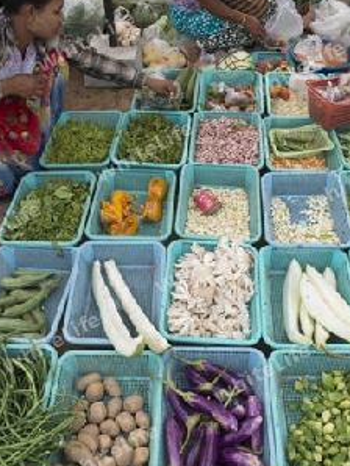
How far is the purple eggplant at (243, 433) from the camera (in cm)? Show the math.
Endpoints: (221, 446), (262, 416)
Real span: about 23.7 cm
Span in pixels = sqrt((262 - 221)^2 + (446 - 416)^2) = 51 px
Focal length: about 520 px
Depth = focal length * real span / span in pixels = 520 * 23.7 / 51 = 241.6 cm
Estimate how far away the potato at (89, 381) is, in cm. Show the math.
Endpoints: (76, 389), (100, 375)
Real span: about 14.6 cm
Span in pixels = sqrt((100 - 76)^2 + (389 - 375)^2) = 28 px
Depth = focal length * real span / span in pixels = 520 * 14.6 / 28 = 271.1 cm
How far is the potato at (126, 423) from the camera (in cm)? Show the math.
Endpoints: (120, 412), (132, 430)
Real span: about 10.4 cm
Span in pixels = sqrt((132 - 120)^2 + (430 - 412)^2) = 22 px
Depth = focal length * real span / span in pixels = 520 * 10.4 / 22 = 245.8 cm
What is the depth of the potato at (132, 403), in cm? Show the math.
Endpoints: (123, 404), (143, 404)
Real span: about 10.3 cm
Span in pixels = 143 - 123 = 20 px
Depth = focal length * real span / span in pixels = 520 * 10.3 / 20 = 267.8 cm
